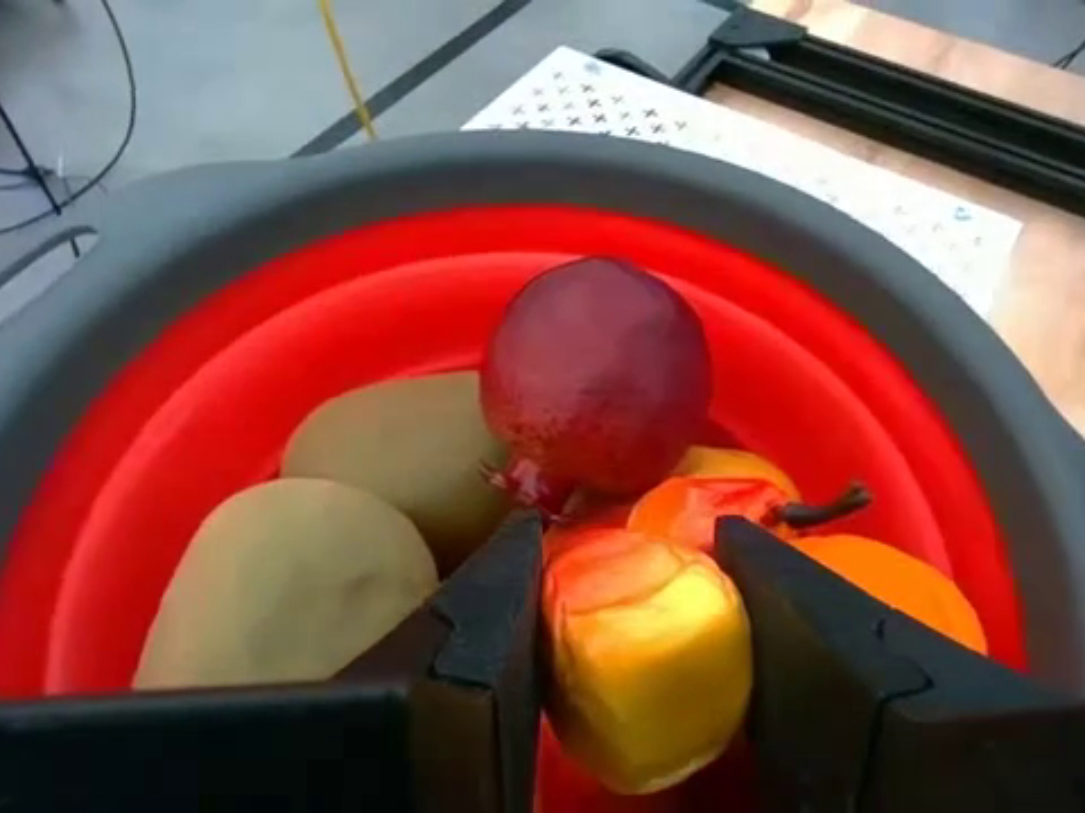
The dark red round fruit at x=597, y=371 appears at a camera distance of 13.1 cm.
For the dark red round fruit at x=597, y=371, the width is 4.4 cm.
